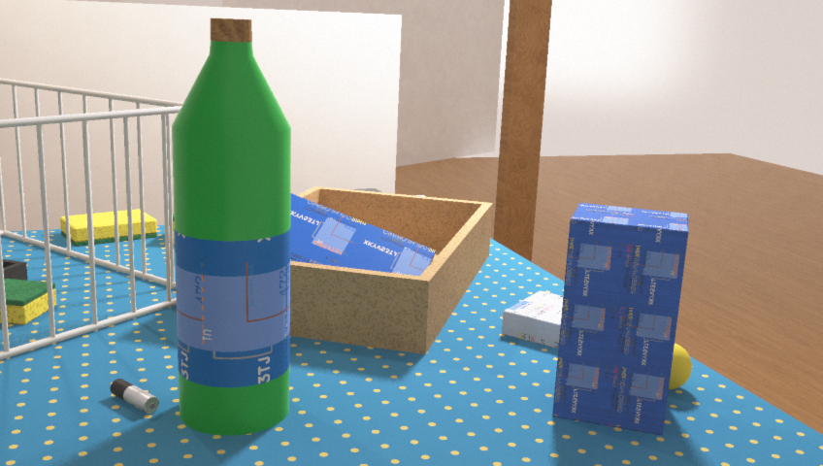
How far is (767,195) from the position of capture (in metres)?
5.219

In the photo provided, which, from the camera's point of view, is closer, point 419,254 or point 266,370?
point 266,370

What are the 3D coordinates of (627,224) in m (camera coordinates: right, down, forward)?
(0.167, -0.006, 0.655)

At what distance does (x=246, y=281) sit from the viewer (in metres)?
0.626

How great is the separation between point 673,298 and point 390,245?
346mm

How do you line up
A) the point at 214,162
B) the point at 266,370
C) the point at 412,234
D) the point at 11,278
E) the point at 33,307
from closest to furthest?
the point at 214,162
the point at 266,370
the point at 33,307
the point at 11,278
the point at 412,234

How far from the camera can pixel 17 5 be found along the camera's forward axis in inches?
55.64

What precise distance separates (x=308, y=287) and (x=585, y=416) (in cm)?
30.1

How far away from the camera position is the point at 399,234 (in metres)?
1.197

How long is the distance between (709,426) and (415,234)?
1.863 feet

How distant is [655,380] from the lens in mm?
674

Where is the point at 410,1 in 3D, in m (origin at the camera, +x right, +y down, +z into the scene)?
(-0.009, -1.487, 5.450)

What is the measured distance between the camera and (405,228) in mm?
1193

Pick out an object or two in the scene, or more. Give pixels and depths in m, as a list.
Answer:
- battery [134,395]: 0.686 m
- bottle [232,242]: 0.615 m

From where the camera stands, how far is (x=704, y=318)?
2945mm

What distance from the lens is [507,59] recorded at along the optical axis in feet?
10.119

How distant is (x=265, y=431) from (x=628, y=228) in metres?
0.323

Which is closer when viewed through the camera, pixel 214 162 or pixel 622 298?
pixel 214 162
